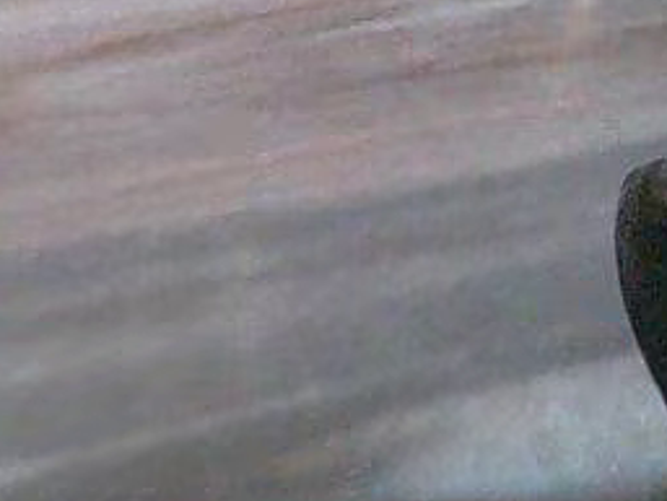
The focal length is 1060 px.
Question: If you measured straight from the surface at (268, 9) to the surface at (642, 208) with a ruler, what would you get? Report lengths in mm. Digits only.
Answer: 205

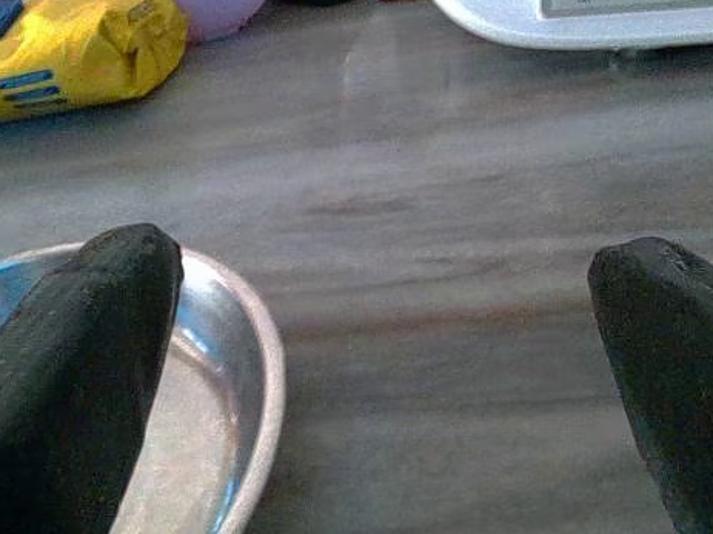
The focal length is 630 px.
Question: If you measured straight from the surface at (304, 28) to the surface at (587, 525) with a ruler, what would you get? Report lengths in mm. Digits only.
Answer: 414

